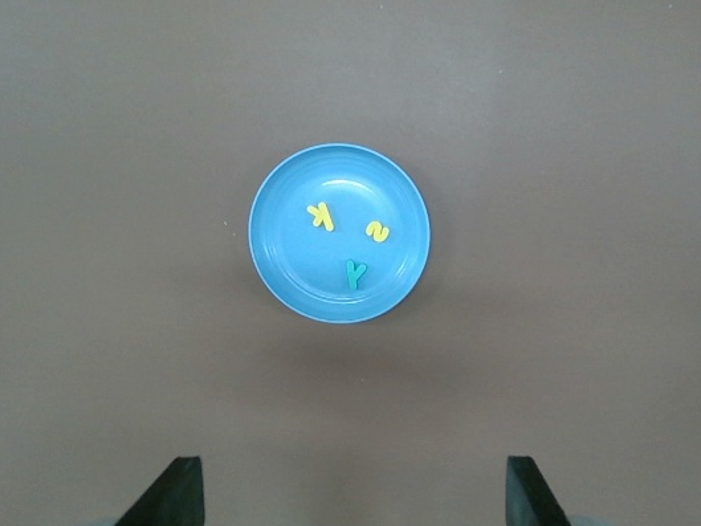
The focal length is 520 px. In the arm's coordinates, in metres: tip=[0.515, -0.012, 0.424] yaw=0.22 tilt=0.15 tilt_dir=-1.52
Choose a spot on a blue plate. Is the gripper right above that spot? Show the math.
Blue plate: pixel (338, 220)
Where the gripper would land: (388, 238)
Offset right in the picture ~ -0.056 m
Offset up in the picture ~ 0.021 m
Picture right, in the arm's axes = (cos(yaw), sin(yaw)) = (cos(0.22), sin(0.22)) = (0.976, 0.218)
Picture up, in the arm's axes = (-sin(yaw), cos(yaw)) = (-0.218, 0.976)
Move = offset right * picture right + offset up * picture up = -0.056 * (0.976, 0.218) + 0.021 * (-0.218, 0.976) = (-0.059, 0.008) m
Goal = tip + move = (0.515, -0.012) + (-0.059, 0.008) = (0.456, -0.004) m
Distance to move = sqrt((-0.059)**2 + 0.008**2) = 0.060 m
Lined up (within 0.02 m)? 0.060 >= 0.02, so no
